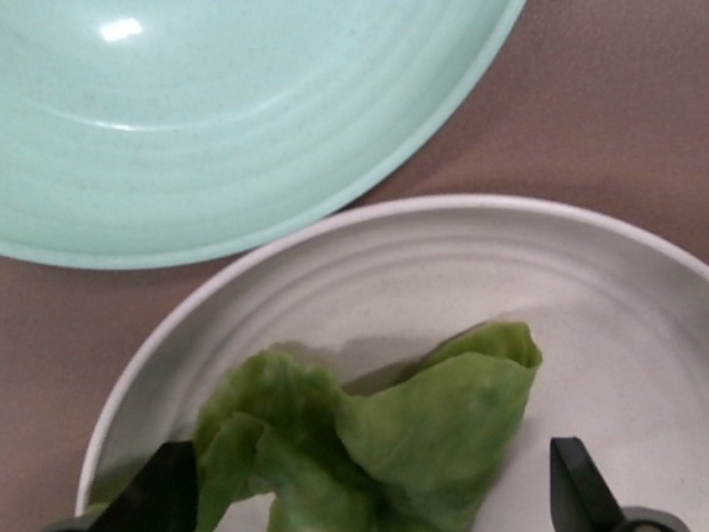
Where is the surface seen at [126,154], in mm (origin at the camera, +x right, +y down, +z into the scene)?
(-55, -28, 151)

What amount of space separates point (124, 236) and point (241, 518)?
8.8cm

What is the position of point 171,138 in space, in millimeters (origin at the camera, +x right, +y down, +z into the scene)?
(-45, -31, 150)

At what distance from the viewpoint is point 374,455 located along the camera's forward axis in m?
0.143

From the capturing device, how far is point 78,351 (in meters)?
0.176

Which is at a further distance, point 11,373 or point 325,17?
point 11,373

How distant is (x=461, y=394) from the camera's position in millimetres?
140

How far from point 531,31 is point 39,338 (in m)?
0.156

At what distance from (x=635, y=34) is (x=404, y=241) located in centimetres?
7.9

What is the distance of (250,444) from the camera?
15.2cm

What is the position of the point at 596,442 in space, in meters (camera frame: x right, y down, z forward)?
(0.067, 0.049, 0.163)

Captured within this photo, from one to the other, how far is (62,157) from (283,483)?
0.095 metres

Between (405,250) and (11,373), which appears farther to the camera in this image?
(11,373)

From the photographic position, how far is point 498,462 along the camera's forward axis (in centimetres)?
15.1

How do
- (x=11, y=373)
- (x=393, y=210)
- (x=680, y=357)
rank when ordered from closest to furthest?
1. (x=393, y=210)
2. (x=680, y=357)
3. (x=11, y=373)

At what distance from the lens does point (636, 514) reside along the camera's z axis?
0.126 metres

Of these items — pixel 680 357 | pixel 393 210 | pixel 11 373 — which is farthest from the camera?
pixel 11 373

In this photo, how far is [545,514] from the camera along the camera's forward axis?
0.558 ft

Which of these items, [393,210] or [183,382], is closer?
[393,210]

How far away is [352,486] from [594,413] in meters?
0.068

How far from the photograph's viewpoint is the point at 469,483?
0.487 ft

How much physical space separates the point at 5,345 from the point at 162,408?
2.07 inches

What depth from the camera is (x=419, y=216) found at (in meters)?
0.135
